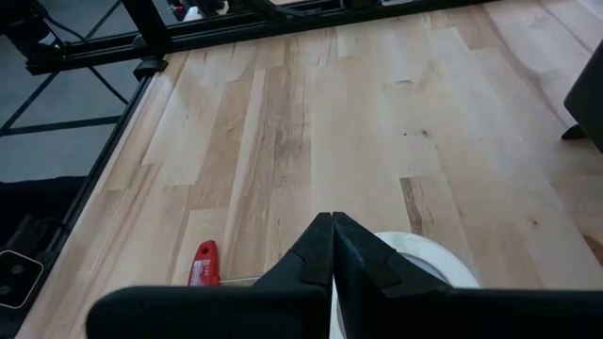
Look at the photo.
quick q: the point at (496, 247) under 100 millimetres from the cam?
no

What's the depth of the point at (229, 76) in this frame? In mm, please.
473 millimetres

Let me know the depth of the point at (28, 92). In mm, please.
2242 millimetres

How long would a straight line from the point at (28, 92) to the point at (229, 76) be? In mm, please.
2652 millimetres

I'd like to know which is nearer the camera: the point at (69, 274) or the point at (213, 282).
the point at (213, 282)

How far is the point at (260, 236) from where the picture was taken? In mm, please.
292 millimetres

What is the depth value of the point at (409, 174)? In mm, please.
307 millimetres

